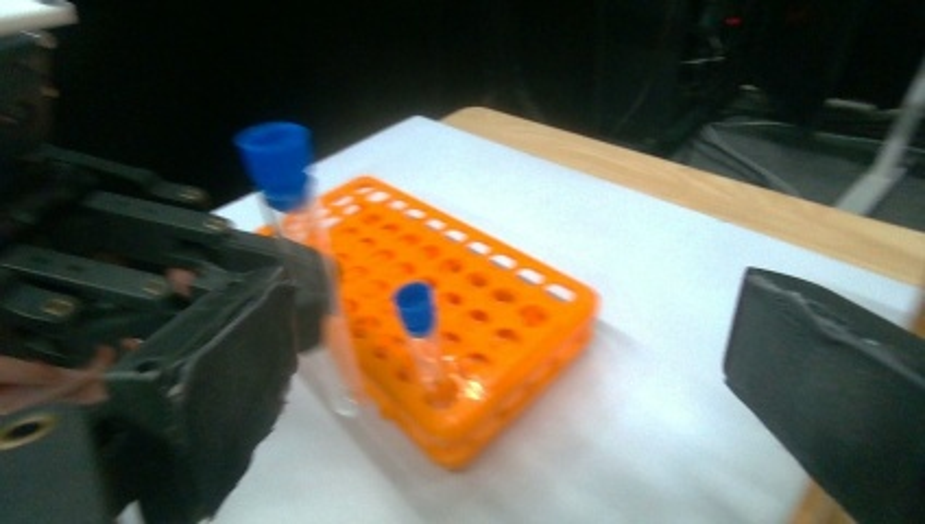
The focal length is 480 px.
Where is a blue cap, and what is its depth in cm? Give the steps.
Position in the image: (273, 143)
Edge pixels: (272, 123), (272, 206)
Span in the image = 206 - 123 = 83 px
Actual span ~ 2.1 cm
Depth = focal length * actual span / span in the image = 480 * 2.1 / 83 = 12.1 cm
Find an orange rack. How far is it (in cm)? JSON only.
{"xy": [515, 311], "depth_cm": 26.5}
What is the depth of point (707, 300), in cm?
31.5
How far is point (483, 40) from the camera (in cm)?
152.5
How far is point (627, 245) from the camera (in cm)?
36.9
